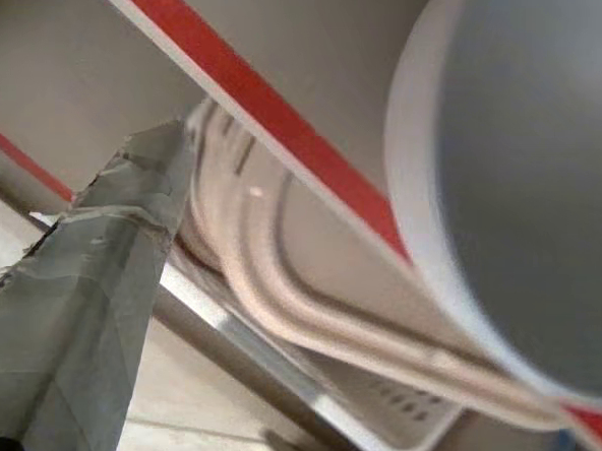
[INFO] estimated depth of the red-edged shelf at x=207, y=55 (inches): 6.6
[INFO] camera range gap the point at x=425, y=331 over the point at x=567, y=0 (inches): 5.5
[INFO] the point at x=358, y=67 depth from viewpoint (inches): 7.0
